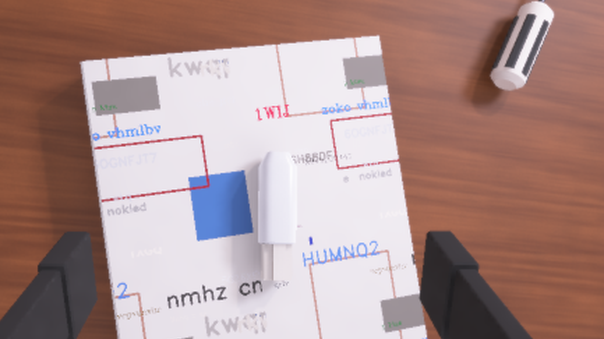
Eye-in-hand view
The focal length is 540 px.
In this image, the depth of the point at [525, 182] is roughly 28.9 cm.
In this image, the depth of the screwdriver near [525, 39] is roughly 27.8 cm.
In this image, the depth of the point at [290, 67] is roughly 24.1 cm.
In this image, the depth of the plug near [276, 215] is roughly 21.9 cm.
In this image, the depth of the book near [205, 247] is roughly 22.3 cm.
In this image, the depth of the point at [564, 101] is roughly 30.0 cm.
